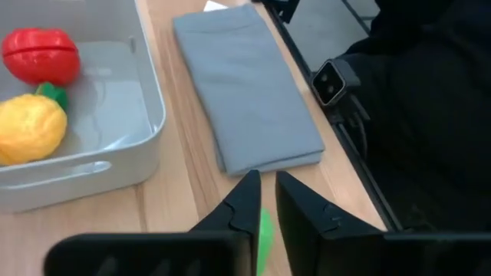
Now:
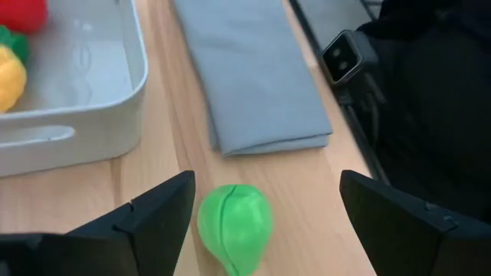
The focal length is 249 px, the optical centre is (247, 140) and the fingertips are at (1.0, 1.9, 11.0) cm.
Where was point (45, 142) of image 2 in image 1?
[89, 174]
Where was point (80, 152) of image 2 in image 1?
[113, 180]
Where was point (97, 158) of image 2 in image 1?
[125, 184]
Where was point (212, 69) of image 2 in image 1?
[215, 102]
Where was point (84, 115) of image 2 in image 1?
[119, 152]
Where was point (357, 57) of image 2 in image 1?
[342, 82]
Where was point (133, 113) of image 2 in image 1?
[155, 146]
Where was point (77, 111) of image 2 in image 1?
[115, 149]
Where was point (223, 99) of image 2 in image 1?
[227, 127]
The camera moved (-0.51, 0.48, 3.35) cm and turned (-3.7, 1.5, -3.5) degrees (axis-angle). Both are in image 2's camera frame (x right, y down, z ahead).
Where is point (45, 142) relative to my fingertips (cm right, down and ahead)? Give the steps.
Match in image 1: (89, 174)
Lens distortion: small
With the camera's turn undone = (89, 174) rotated by (3.7, -1.5, 3.5) degrees = (79, 148)
Parallax in x = 79 - 45 = 34 px
Pixels from centre = 79 - 247 = -168 px
Depth = (focal length × move right - pixels from centre × move ahead) / parallax = (249 × (-0.51) - (-168) × 3.35) / 34 = (-126.99 - (-562.8)) / 34 = 435.81 / 34 = 12.8 cm
Right of the camera = (x - centre x) × depth / focal length = (45 - 247) × 12.8 / 249 = -10.4 cm
Down from the camera = (y - centre y) × depth / focal length = (142 - 140) × 12.8 / 249 = 0.1 cm
Offset = (right, down, depth) - fingertips = (-10.4, 0.1, 12.8) - (1.0, 1.9, 11.0) = (-11.4, -1.8, 1.8) cm
Between the fingers? no
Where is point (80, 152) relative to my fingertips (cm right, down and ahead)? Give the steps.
Match in image 1: (113, 180)
Lens distortion: small
With the camera's turn undone = (113, 180) rotated by (3.7, -1.5, 3.5) degrees = (104, 156)
Parallax in x = 104 - 80 = 24 px
Pixels from centre = 104 - 247 = -143 px
Depth = (focal length × move right - pixels from centre × move ahead) / parallax = (249 × (-0.51) - (-143) × 3.35) / 24 = (-126.99 - (-479.05)) / 24 = 352.06 / 24 = 14.7 cm
Right of the camera = (x - centre x) × depth / focal length = (80 - 247) × 14.7 / 249 = -9.9 cm
Down from the camera = (y - centre y) × depth / focal length = (152 - 140) × 14.7 / 249 = 0.7 cm
Offset = (right, down, depth) - fingertips = (-9.9, 0.7, 14.7) - (1.0, 1.9, 11.0) = (-10.9, -1.2, 3.7) cm
Between the fingers? no
